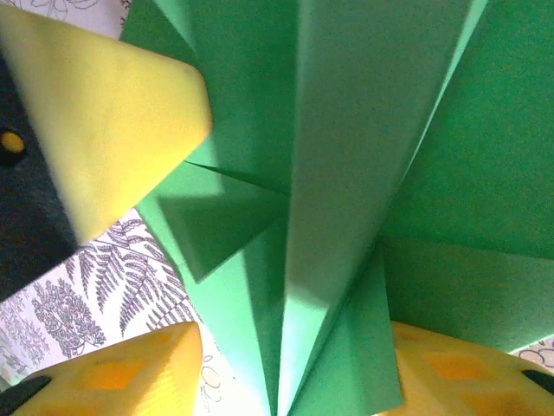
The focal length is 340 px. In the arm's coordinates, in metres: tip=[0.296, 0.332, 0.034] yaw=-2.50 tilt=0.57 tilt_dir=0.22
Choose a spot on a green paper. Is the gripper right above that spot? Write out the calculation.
Green paper: pixel (478, 296)
Spot straight below the gripper: (284, 335)
Error right in the image ≈ 0.045 m
Error up in the image ≈ 0.015 m
Image right, in the arm's axes = (cos(yaw), sin(yaw)) = (cos(-2.50), sin(-2.50)) = (-0.801, -0.598)
Image up, in the arm's axes = (-sin(yaw), cos(yaw)) = (0.598, -0.801)
Move = error right × image right + error up × image up = 0.045 × (-0.801, -0.598) + 0.015 × (0.598, -0.801) = (-0.027, -0.039) m
New position = tip + move = (0.296, 0.332) + (-0.027, -0.039) = (0.269, 0.293) m
Distance to move = √((-0.027)² + (-0.039)²) = 0.047 m
Lined up (within 0.02 m)? 0.047 ≥ 0.02, so no
